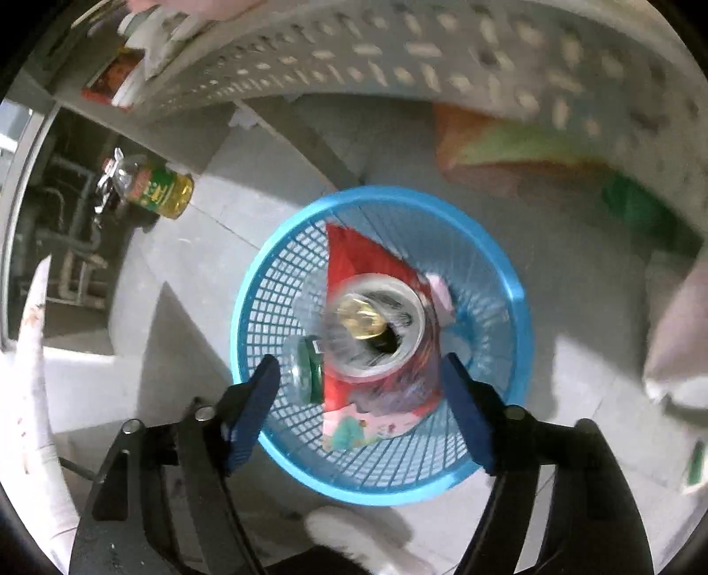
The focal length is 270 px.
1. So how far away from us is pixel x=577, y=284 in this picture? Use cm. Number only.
29.3
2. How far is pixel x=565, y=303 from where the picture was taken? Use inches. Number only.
11.8
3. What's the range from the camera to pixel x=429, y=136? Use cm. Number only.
42.3
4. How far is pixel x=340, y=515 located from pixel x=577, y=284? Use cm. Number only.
50.6
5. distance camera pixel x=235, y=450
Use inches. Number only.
2.6
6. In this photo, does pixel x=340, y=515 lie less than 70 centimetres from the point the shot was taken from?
yes
